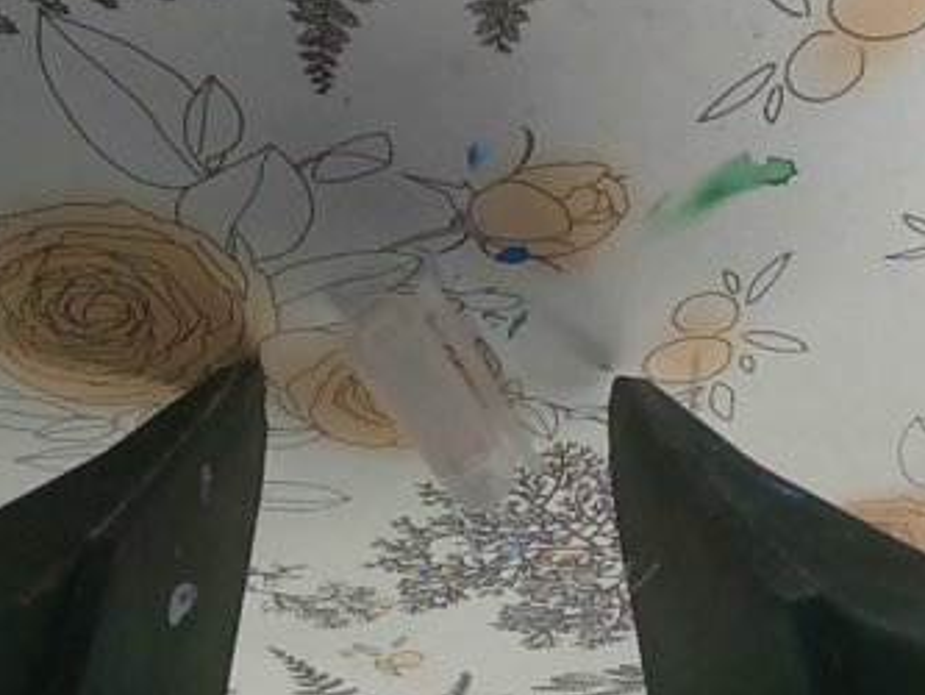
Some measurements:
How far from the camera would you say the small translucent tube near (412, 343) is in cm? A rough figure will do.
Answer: 14cm
